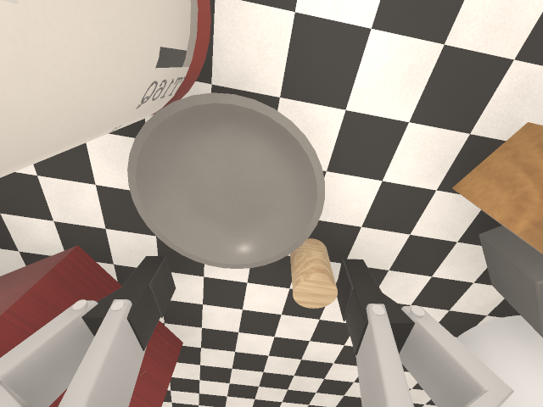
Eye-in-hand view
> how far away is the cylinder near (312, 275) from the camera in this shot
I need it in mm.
100
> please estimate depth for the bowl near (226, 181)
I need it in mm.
102
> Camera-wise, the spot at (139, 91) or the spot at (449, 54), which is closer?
spot at (139, 91)
